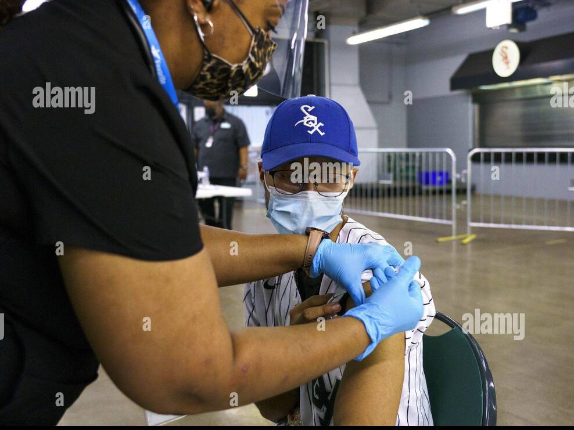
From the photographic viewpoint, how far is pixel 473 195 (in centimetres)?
1338

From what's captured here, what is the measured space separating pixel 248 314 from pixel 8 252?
38.0 inches

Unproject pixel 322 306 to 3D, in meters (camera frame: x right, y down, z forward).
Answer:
(0.07, 0.19, 1.10)

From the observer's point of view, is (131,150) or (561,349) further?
(561,349)

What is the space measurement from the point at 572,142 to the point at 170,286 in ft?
41.3

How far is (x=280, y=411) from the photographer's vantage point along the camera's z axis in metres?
1.44

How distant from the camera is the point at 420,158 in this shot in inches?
619

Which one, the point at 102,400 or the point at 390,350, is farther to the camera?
the point at 102,400

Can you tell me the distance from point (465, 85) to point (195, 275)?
13498 millimetres

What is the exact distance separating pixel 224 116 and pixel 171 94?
5738 mm

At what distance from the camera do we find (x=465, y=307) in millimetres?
4241

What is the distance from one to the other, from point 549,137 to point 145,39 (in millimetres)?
12880

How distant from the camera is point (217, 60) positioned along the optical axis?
33.0 inches

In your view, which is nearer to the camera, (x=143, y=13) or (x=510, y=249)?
(x=143, y=13)

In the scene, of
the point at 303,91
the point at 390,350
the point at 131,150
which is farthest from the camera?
the point at 303,91

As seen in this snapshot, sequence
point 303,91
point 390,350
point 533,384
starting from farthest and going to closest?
point 303,91, point 533,384, point 390,350

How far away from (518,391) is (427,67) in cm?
1361

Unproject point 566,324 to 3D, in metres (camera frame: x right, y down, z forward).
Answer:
(2.04, 0.80, 3.79)

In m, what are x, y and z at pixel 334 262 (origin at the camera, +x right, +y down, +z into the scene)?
(0.10, 0.10, 1.08)

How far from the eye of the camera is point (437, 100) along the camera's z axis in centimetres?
1483

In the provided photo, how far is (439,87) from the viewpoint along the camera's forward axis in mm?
14742

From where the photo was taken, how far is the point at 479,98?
44.4 feet

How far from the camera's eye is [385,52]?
15.8 m
